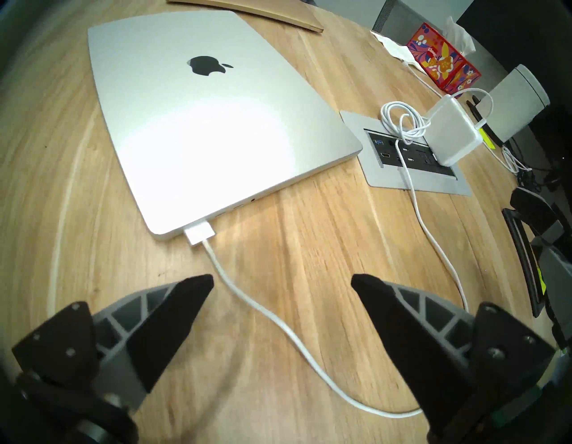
<question>Please estimate how far pixel 228,361 lies from the MacBook at 198,124.</question>
<answer>7.0 inches</answer>
<question>Which is the closer of the two, pixel 84,222 or the MacBook at 198,124?</question>
<answer>pixel 84,222</answer>
<question>Check whether the distance from the camera to pixel 129,394 is below 4.3 inches. Return a boolean.</question>
<answer>true</answer>
<question>Work out how much farther pixel 118,46 lies from the camera than pixel 131,142 does.</question>
<answer>1.3 inches</answer>
<question>farther from camera: pixel 228,361 or pixel 438,77?</question>
<answer>pixel 438,77</answer>
<question>depth from camera for pixel 380,423</question>
<answer>5.4 inches</answer>
<question>What is the direct line distance between pixel 438,77 and pixel 131,142?</question>
<answer>31.3 inches</answer>
